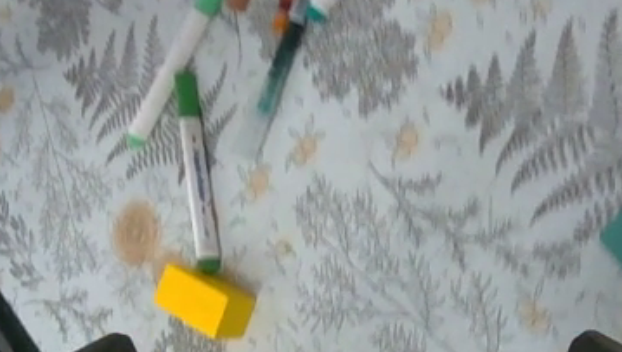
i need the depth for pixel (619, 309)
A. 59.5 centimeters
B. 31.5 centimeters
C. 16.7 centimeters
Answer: B
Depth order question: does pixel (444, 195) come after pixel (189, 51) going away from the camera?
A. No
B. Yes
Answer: A
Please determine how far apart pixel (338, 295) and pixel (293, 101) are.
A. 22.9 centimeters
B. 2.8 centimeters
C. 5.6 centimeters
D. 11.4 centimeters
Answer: D
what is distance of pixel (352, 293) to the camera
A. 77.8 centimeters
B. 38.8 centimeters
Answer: B
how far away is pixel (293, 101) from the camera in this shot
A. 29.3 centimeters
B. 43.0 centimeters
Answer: B
